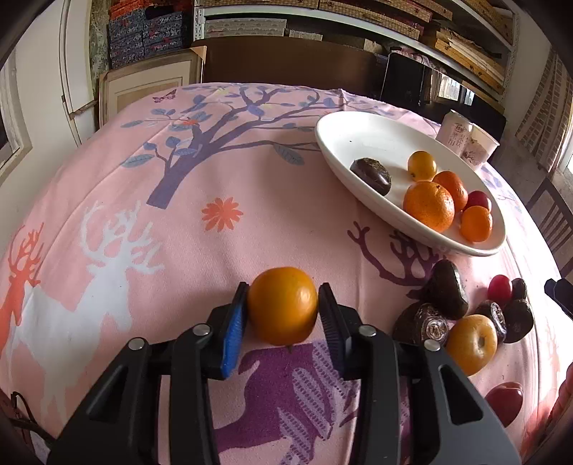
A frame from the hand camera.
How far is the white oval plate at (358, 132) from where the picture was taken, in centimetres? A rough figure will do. Approximately 27 cm.
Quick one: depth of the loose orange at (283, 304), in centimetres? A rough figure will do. Around 9 cm.
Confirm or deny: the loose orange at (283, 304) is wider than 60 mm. no
